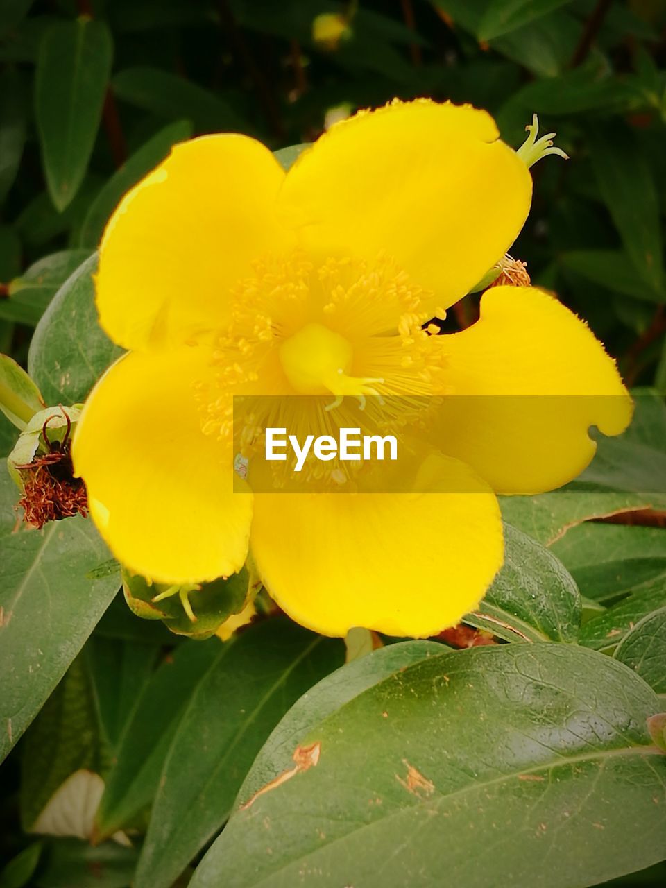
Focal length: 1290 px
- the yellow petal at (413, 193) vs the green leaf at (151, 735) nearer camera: the yellow petal
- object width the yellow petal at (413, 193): 1 inch
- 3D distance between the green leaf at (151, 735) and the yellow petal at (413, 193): 3 inches
